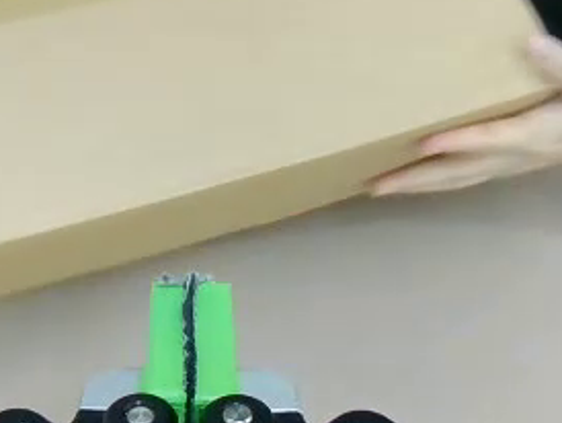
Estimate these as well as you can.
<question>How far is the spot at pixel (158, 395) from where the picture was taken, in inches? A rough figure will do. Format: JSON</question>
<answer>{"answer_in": 5}</answer>
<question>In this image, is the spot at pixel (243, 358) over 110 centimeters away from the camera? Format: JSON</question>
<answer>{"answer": false}</answer>
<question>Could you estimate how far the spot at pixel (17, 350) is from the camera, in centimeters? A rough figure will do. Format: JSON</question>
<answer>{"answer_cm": 42}</answer>
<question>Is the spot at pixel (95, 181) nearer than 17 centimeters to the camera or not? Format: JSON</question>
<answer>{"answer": false}</answer>
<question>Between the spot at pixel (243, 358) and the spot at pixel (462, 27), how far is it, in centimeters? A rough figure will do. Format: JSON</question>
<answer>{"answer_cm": 23}</answer>
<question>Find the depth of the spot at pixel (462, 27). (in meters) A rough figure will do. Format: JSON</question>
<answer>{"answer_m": 0.39}</answer>
